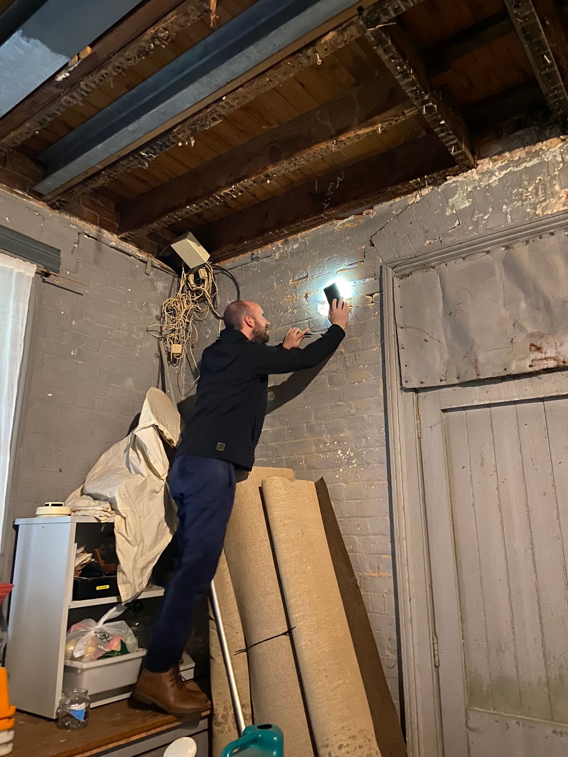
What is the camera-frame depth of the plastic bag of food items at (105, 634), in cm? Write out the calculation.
Edge pixels: (65, 655), (132, 632)
Physical size parallel to the image plane ≈ 30.0 cm
Apparent size = √((132 − 65)² + (655 − 632)²) = 71 px
Focal length ≈ 550 px
Depth = focal length × physical size ÷ apparent size = 550 × 30.0 ÷ 71 = 232.4 cm
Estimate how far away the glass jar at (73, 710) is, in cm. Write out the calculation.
Edge pixels: (73, 690), (73, 729)
Physical size parallel to the image plane ≈ 14.6 cm
Apparent size = 729 − 690 = 39 px
Depth = focal length × physical size ÷ apparent size = 550 × 14.6 ÷ 39 = 205.9 cm
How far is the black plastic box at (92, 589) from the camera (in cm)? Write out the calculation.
Edge pixels: (72, 589), (117, 586)
Physical size parallel to the image plane ≈ 19.0 cm
Apparent size = √((117 − 72)² + (589 − 586)²) = 45 px
Depth = focal length × physical size ÷ apparent size = 550 × 19.0 ÷ 45 = 232.2 cm
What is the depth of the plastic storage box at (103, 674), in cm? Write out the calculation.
Edge pixels: (62, 684), (138, 673)
Physical size parallel to the image plane ≈ 31.2 cm
Apparent size = √((138 − 62)² + (684 − 673)²) = 77 px
Depth = focal length × physical size ÷ apparent size = 550 × 31.2 ÷ 77 = 222.9 cm
